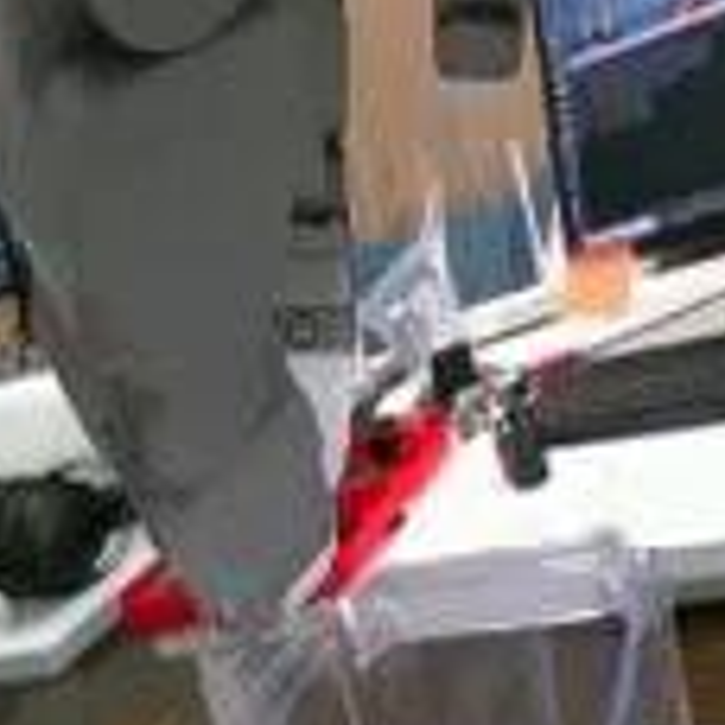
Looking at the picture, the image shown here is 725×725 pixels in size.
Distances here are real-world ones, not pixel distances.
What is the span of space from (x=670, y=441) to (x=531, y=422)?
0.110 metres

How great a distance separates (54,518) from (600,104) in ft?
2.027

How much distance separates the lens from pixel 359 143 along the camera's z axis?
2890 millimetres

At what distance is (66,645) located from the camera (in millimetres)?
787

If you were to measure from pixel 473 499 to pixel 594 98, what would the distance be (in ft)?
1.252

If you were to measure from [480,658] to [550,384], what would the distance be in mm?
611

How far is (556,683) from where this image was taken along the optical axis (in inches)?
10.54

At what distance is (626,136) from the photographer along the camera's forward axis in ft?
2.906

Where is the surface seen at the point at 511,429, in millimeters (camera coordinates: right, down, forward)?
(121, 40, 703)

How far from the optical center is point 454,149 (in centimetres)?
274.9

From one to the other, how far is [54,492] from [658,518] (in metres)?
0.547

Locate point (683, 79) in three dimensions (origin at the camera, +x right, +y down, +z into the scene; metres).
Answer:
(0.328, -0.217, 0.847)

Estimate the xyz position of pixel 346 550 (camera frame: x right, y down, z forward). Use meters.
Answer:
(-0.010, 0.102, 0.660)

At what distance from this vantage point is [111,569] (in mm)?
878

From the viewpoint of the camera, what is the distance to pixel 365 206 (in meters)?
2.915

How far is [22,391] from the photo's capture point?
3.814 ft

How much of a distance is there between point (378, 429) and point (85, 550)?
0.281 m

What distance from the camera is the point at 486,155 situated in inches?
106.54
